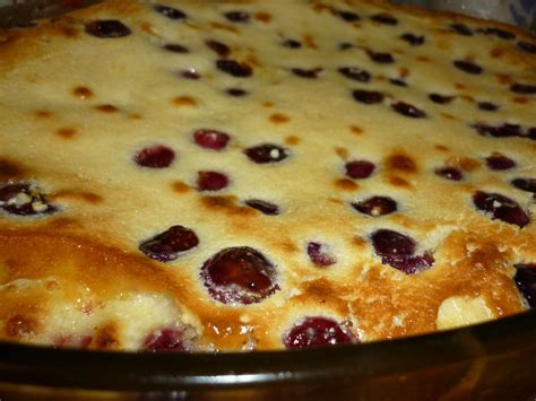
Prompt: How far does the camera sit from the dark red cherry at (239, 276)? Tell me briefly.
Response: Maybe 0.303 m.

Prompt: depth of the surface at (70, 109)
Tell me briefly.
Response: 0.364 m from the camera.

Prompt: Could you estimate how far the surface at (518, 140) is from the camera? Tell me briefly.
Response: Approximately 0.385 m.

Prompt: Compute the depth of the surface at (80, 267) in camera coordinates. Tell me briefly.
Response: Around 0.299 m.

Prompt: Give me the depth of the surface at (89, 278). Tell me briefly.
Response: Around 0.297 m.

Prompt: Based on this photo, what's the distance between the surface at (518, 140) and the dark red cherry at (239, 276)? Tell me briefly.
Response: It's about 0.131 m.

